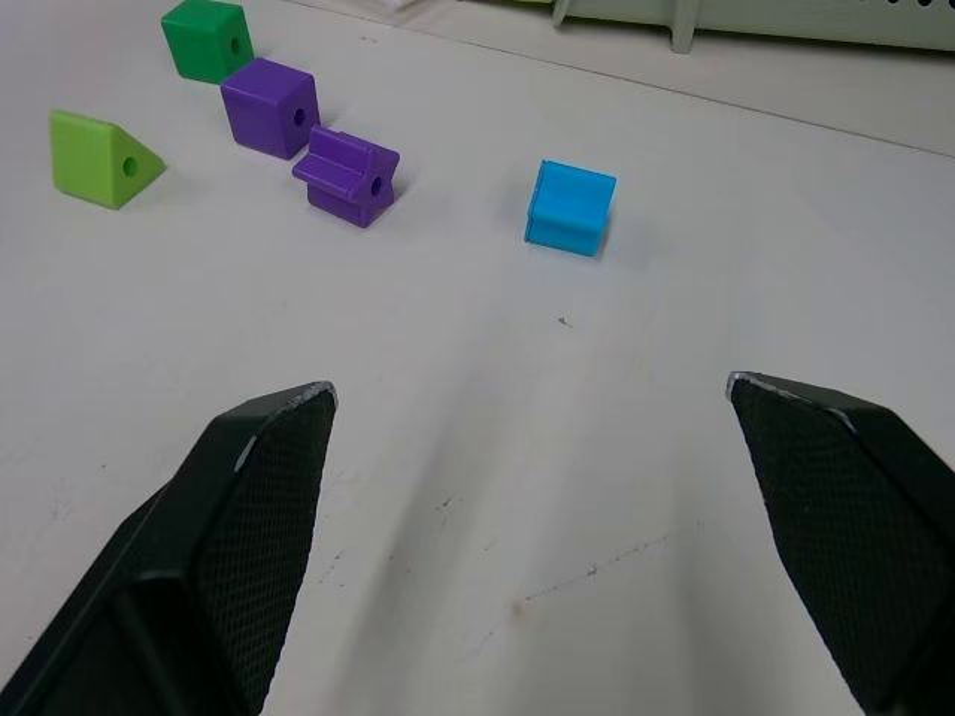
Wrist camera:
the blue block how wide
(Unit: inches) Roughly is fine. Close to 1 in.
